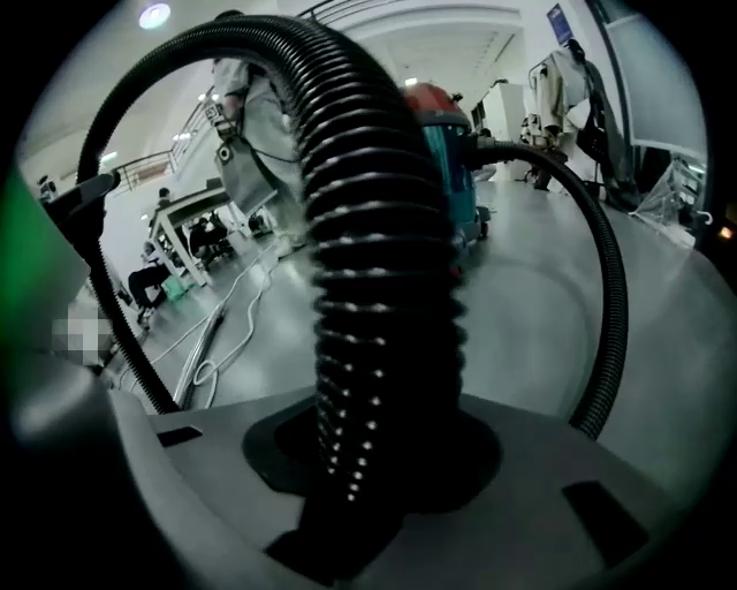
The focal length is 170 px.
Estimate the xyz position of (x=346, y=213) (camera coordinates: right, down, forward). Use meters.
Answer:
(-0.017, -0.053, 0.101)

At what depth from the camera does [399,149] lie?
0.324ft

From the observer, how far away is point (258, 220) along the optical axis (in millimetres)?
2517

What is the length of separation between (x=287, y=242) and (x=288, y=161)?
1.404ft

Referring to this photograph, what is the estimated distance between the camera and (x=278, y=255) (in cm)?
87.7

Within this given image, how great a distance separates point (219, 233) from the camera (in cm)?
195.1

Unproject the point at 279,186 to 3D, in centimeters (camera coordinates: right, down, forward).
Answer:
(-44.0, -52.7, 67.4)

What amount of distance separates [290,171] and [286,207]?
8.17 inches

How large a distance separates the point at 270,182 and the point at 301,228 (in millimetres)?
290

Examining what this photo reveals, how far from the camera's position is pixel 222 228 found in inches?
77.50

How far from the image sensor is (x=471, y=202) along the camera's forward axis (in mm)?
344

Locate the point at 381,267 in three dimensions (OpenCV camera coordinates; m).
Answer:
(0.005, -0.018, 0.102)

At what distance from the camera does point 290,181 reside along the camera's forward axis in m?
0.638

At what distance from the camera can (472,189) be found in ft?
1.094

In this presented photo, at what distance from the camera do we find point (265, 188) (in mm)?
652
